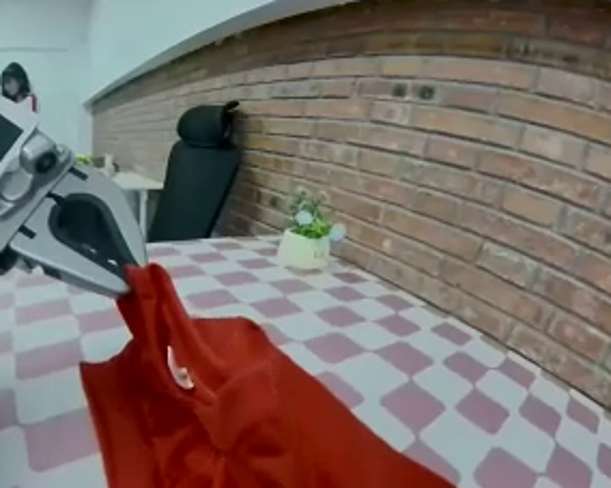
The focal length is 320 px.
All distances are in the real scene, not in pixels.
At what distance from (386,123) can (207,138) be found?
0.670m

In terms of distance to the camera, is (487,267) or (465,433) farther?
(487,267)

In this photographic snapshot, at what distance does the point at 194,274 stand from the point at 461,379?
1.704ft

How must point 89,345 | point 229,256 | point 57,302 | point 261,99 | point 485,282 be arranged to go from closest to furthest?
point 89,345, point 57,302, point 485,282, point 229,256, point 261,99

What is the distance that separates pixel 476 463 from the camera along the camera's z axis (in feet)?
0.877

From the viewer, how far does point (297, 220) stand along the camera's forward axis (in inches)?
28.50

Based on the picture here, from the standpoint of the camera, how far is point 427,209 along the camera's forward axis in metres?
0.715

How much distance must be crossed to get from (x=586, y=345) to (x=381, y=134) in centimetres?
62.8

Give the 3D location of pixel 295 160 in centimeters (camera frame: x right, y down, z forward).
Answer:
(-2.9, -25.7, 102.7)

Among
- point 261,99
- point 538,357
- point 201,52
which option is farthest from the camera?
point 201,52

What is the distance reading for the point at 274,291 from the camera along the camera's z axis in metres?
0.610

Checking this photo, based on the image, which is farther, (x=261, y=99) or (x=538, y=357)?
(x=261, y=99)

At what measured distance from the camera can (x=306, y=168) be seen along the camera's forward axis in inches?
39.18

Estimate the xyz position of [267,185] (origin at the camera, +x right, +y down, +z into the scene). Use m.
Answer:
(-0.126, -0.198, 1.136)

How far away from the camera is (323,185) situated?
94.6 centimetres

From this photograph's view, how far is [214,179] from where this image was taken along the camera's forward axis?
1140mm

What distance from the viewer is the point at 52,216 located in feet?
0.734

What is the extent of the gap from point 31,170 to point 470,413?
1.695 ft

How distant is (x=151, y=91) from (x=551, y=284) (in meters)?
2.279

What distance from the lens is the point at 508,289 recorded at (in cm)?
57.6

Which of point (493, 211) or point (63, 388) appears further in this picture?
point (493, 211)

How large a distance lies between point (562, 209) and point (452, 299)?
11.07 inches

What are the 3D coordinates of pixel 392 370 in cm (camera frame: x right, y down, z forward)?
(12.4, 17.2, 41.9)
